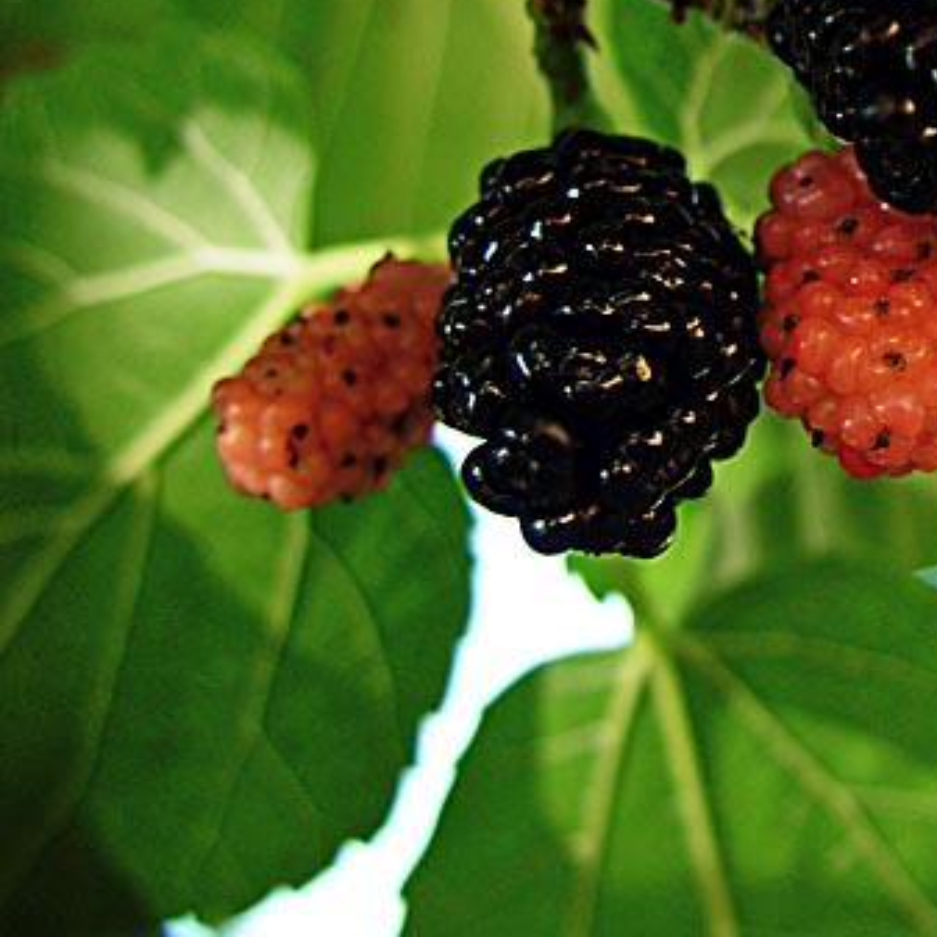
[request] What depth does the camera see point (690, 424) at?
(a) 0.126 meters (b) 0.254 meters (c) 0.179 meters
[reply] c
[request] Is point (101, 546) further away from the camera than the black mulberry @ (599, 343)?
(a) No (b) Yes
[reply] b
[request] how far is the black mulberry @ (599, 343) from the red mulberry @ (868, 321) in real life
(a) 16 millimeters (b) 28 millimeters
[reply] a
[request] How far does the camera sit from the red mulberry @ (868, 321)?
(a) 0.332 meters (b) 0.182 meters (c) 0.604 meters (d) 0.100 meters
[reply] b
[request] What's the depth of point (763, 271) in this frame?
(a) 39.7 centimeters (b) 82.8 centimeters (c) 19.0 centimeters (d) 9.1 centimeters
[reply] c
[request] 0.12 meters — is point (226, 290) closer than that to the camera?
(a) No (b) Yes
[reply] a
